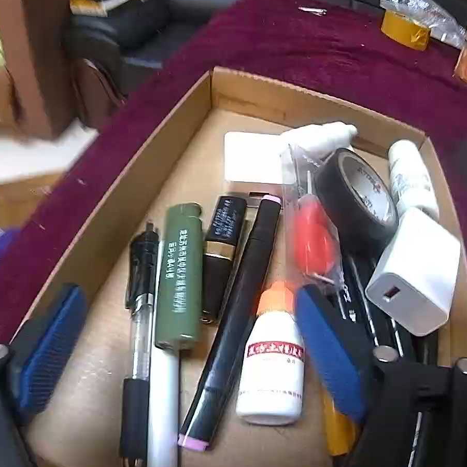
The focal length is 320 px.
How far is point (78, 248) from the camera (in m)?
0.142
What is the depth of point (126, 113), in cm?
26.9
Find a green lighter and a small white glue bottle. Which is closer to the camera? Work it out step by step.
Green lighter: pixel (177, 273), depth ≈ 14.7 cm
Small white glue bottle: pixel (272, 355), depth ≈ 11.5 cm
Compare the depths: 11.5 < 14.7
Answer: small white glue bottle
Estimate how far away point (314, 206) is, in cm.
16.0
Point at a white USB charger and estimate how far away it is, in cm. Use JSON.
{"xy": [414, 273], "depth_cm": 12.0}
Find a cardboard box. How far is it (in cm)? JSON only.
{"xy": [142, 174], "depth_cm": 18.9}
